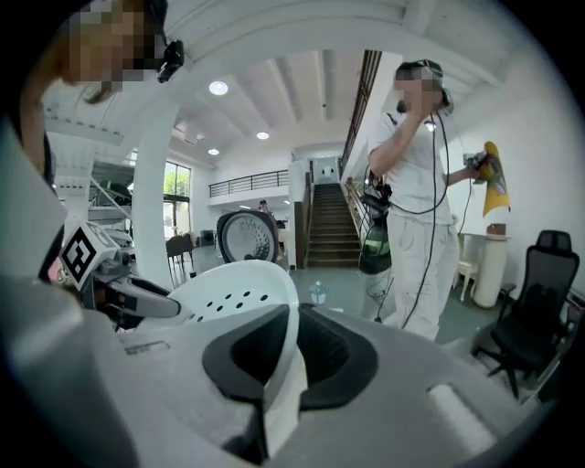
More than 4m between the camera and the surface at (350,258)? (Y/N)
N

